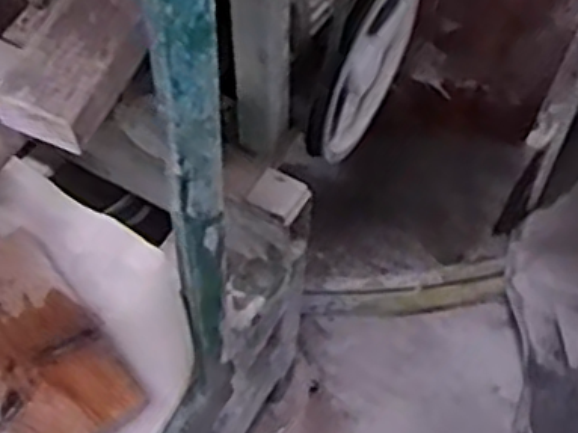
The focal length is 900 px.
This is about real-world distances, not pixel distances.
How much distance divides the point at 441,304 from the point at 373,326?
4.25 inches

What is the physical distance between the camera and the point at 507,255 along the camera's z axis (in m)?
1.37

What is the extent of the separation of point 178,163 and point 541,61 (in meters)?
0.89

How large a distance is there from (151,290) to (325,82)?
0.28 m

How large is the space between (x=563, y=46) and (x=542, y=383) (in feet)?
1.58

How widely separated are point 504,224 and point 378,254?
0.20 metres

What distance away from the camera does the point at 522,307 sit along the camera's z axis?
1.32 metres

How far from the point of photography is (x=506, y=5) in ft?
4.12

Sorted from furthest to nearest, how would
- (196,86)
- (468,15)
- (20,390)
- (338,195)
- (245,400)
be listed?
1. (338,195)
2. (468,15)
3. (245,400)
4. (20,390)
5. (196,86)

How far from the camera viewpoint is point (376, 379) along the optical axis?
1284 mm

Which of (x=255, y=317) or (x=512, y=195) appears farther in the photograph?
(x=512, y=195)

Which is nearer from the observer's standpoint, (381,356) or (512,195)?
(381,356)

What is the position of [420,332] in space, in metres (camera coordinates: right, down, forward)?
(0.195, 0.172, 1.334)

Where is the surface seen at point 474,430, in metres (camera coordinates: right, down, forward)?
(0.262, 0.302, 1.263)

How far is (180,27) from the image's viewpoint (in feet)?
1.62

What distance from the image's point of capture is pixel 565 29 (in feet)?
4.18

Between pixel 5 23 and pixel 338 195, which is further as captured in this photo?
pixel 338 195

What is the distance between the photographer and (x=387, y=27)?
36.24 inches

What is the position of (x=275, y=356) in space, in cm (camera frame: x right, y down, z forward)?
(-1.7, 17.6, 112.8)

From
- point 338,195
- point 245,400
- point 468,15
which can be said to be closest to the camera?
point 245,400

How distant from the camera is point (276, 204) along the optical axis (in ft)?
2.94

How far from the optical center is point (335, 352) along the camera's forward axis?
1.31m

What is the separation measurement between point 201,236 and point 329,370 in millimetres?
667
